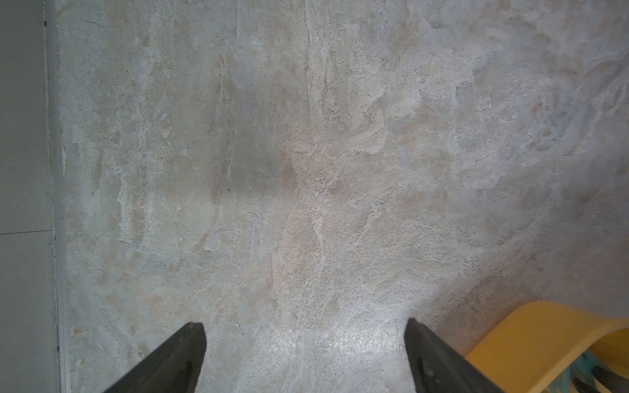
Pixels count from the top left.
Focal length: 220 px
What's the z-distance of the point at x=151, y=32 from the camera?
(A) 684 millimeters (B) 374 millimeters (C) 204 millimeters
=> (C)
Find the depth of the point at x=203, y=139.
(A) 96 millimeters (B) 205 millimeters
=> (B)
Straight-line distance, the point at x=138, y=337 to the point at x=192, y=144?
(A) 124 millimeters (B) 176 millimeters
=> (B)
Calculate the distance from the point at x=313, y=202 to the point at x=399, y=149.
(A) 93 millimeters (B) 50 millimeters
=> (A)
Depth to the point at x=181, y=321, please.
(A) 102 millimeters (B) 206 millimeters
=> (B)
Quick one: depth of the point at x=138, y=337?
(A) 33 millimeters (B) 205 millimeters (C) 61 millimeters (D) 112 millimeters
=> (B)
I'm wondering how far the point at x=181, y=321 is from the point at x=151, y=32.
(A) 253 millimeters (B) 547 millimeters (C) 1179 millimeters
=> (A)
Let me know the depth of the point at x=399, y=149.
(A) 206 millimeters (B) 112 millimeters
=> (A)
